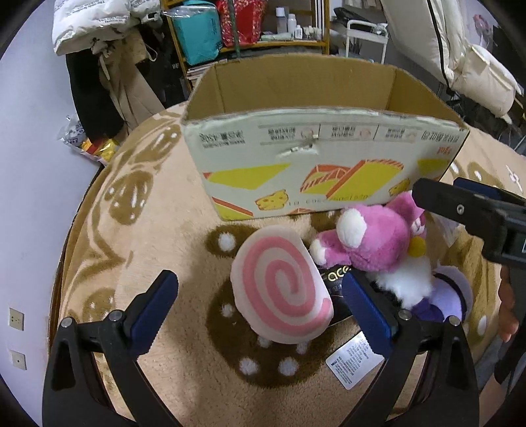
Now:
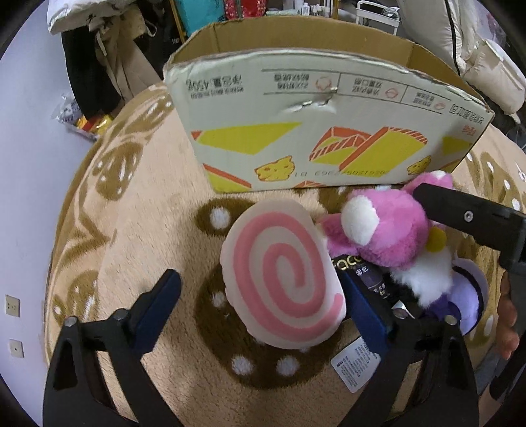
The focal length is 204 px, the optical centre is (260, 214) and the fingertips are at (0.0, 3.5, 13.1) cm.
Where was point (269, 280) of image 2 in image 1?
[271, 289]
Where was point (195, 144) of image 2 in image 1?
[206, 182]
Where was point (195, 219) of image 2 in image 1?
[205, 243]
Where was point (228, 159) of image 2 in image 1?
[233, 194]
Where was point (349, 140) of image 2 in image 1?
[332, 174]
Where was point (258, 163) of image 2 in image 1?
[258, 196]
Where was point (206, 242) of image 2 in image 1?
[215, 262]
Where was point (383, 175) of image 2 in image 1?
[366, 199]
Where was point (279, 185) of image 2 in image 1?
[276, 212]
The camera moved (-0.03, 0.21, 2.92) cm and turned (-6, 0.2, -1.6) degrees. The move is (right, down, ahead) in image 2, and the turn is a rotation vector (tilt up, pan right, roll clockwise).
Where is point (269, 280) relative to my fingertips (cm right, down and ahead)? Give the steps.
In image 1: (271, 289)
Lens distortion: too large to triangulate
Depth by eye: about 8.7 cm
Right of the camera = (x - centre x) * depth / focal length = (269 - 260) * 8.7 / 204 = 0.4 cm
Down from the camera = (y - centre y) * depth / focal length = (280 - 214) * 8.7 / 204 = 2.8 cm
Offset = (right, down, depth) - fingertips = (0.4, 2.8, 8.7) - (0.0, 3.5, 13.1) = (0.4, -0.7, -4.4) cm
Between the fingers? maybe
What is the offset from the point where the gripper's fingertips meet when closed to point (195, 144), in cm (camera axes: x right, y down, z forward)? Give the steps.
In image 1: (206, 182)
Lens distortion: too large to triangulate
Depth by eye: about 11.2 cm
Right of the camera: about -3.8 cm
Down from the camera: about -4.2 cm
Offset = (right, down, depth) - fingertips = (-3.8, -4.2, 11.2) - (0.0, 3.5, 13.1) = (-3.8, -7.7, -1.9) cm
Between the fingers? no
